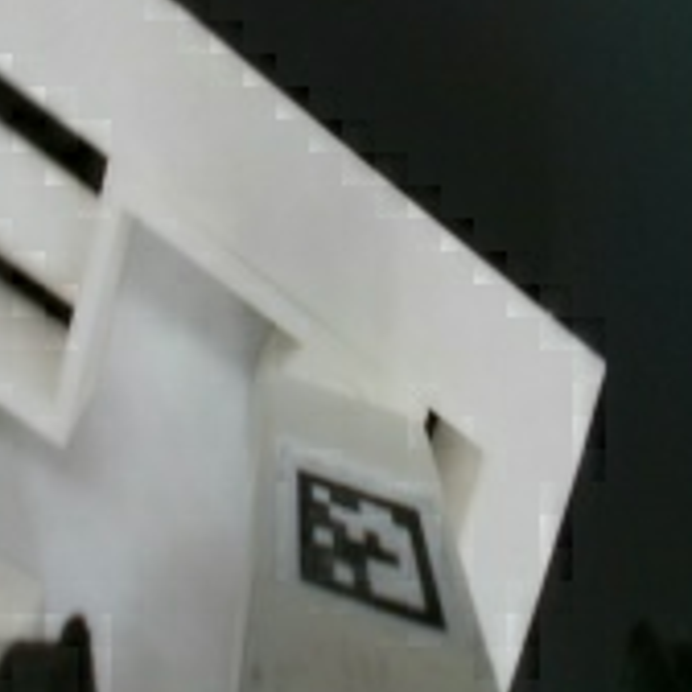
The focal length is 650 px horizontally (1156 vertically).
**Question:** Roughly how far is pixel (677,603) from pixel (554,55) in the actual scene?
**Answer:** 9.3 centimeters

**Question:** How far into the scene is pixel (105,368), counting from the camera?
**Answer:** 15.4 centimeters

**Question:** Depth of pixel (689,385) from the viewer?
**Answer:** 17.8 centimeters

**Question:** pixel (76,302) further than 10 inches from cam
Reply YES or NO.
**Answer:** NO

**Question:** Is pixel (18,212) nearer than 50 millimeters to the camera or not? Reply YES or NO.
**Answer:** NO

